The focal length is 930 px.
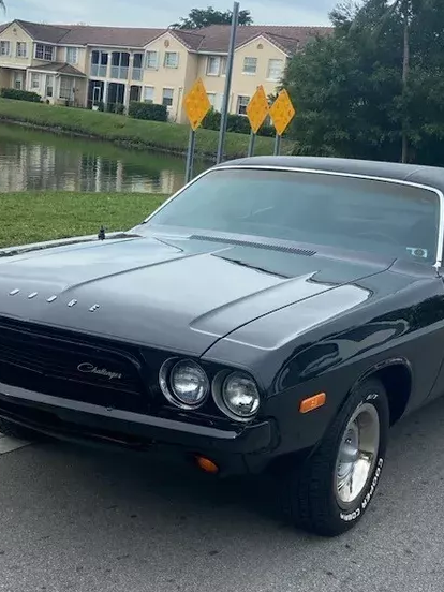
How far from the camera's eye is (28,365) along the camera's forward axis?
11.6 feet

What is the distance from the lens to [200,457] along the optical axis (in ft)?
10.8

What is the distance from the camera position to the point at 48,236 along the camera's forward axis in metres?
10.9

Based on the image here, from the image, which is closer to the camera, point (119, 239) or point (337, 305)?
point (337, 305)

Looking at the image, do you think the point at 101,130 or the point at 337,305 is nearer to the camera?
the point at 337,305

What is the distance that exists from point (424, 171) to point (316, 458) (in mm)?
2277

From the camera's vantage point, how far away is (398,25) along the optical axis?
45.5 meters

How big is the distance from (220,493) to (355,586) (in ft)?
2.91

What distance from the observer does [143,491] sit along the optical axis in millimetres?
4230

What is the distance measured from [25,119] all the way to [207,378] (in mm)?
64975

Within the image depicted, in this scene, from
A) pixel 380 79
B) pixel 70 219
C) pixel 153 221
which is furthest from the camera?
pixel 380 79

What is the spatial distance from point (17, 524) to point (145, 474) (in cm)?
78

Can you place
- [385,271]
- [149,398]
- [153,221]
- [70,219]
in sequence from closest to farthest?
[149,398], [385,271], [153,221], [70,219]

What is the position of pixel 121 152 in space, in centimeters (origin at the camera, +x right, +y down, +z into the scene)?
(-528, -746, 4953)

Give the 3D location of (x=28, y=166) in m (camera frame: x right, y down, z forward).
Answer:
(-6.56, -4.35, 31.84)

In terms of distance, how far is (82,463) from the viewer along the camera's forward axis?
4.46 meters

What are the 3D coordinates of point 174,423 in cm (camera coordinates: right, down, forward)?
(-17, 45, 326)

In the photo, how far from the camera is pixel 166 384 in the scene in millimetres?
3270

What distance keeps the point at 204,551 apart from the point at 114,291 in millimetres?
1117

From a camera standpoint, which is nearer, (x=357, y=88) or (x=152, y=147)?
(x=357, y=88)

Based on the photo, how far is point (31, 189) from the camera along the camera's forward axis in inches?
926

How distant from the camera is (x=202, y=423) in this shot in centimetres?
323

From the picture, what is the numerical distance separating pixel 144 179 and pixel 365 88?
16643 millimetres
